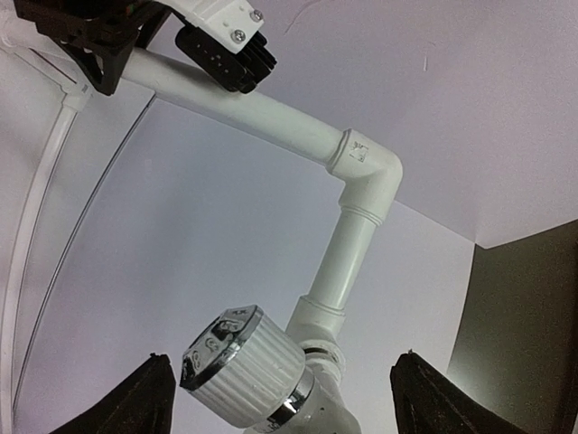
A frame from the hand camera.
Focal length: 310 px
Find the distance between the white faucet at (248, 366) and the camera. Report lengths in cm. Answer: ~8.2 cm
Measure point (236, 222) to the white faucet at (248, 366), straight line. Report lengths in cm. Answer: ~56.2 cm
Please verify whether the lens is less than 40 cm from point (196, 212). Answer: No
So is point (173, 107) further from the camera than 100 cm, would you say? Answer: No
Pick the nearer of point (247, 167) and point (313, 334). Answer: Point (313, 334)
Depth to point (170, 297), please. Report lengths in cm. Answer: ~56.9 cm
